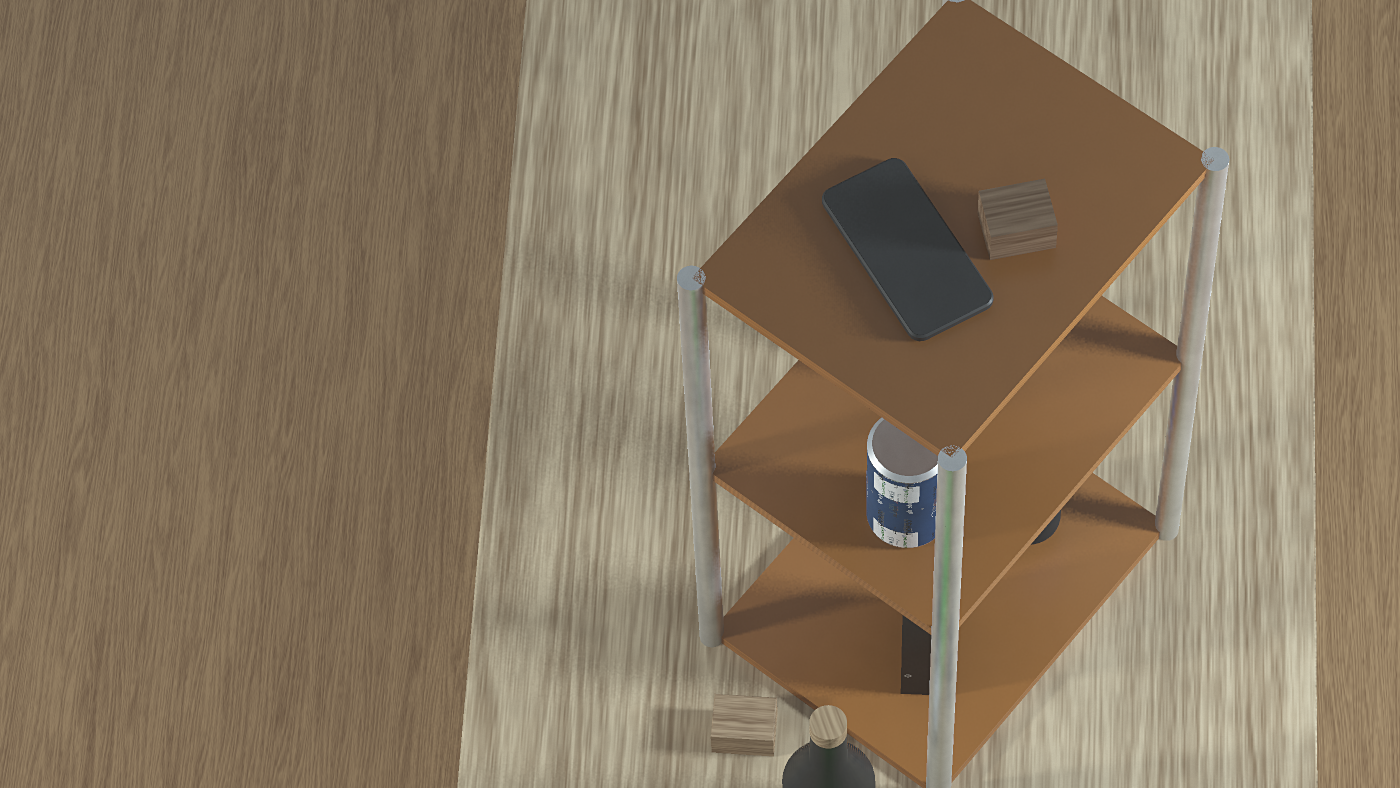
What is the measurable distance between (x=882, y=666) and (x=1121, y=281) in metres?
0.448

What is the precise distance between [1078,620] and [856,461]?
0.364m

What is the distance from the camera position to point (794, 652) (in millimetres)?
4093

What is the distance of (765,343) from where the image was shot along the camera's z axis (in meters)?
4.254

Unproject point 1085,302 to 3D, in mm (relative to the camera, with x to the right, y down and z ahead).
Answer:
(290, -69, 3545)

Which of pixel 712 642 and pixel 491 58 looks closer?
pixel 712 642

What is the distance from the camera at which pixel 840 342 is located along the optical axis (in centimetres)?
353.4

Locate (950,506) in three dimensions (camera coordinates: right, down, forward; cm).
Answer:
(18.8, 8.4, 353.0)

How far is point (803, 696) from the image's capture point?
4073mm

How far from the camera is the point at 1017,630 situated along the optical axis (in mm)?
4097

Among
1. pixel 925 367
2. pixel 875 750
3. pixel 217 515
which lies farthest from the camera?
pixel 217 515

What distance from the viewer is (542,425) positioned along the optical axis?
166.15 inches

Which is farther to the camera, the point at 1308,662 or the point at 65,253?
the point at 65,253

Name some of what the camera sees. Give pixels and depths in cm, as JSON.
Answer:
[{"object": "can", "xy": [900, 487], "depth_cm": 369.8}]

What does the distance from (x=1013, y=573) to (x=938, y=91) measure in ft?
2.066

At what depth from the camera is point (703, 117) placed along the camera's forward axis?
4370mm

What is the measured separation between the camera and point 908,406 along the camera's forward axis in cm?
350.7

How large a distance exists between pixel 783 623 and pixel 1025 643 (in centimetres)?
21.1
